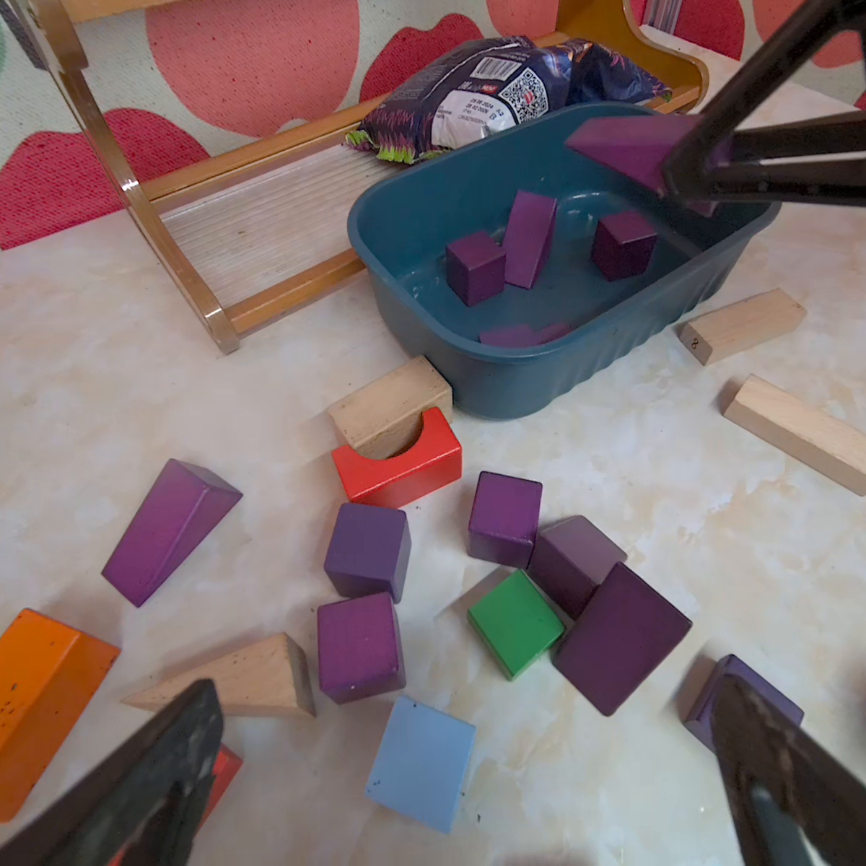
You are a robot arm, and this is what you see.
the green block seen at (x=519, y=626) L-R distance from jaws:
1 inch to the right.
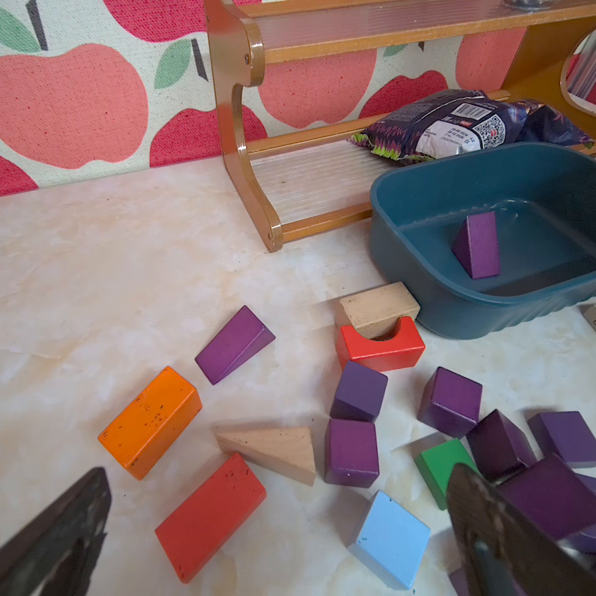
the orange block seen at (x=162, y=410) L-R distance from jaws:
3 inches to the left.
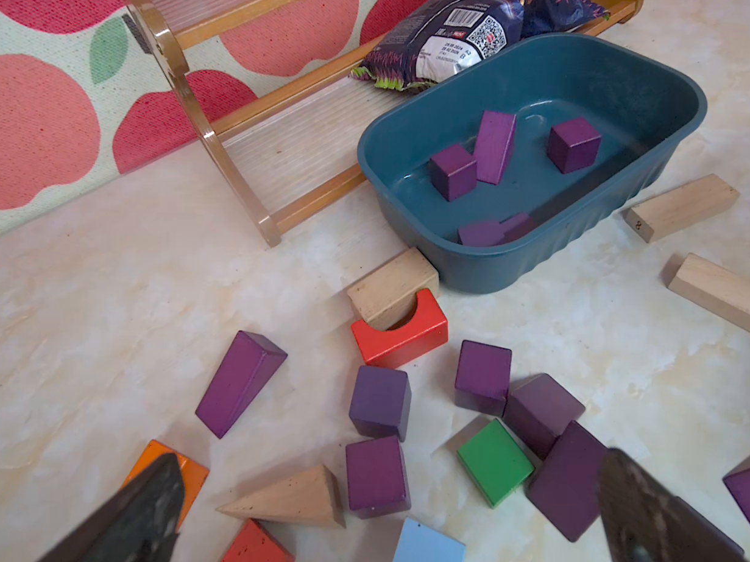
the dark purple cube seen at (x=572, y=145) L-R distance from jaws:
6 inches to the right.
